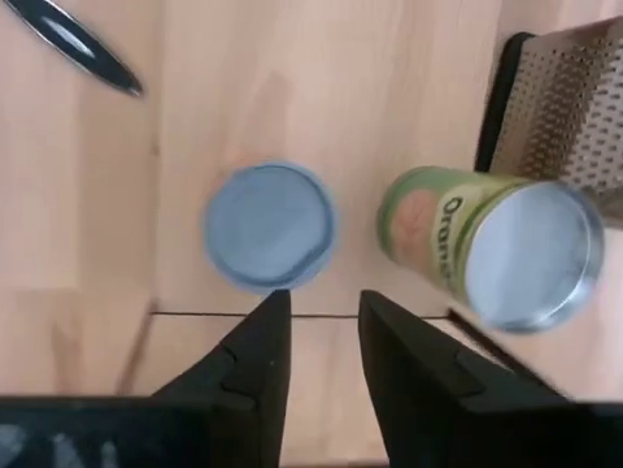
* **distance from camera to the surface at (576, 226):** 19 cm
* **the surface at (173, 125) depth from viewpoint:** 23 cm
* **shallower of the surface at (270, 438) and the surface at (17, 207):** The surface at (270, 438)
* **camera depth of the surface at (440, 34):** 25 cm
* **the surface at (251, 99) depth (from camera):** 24 cm
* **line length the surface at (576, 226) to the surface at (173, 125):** 20 cm
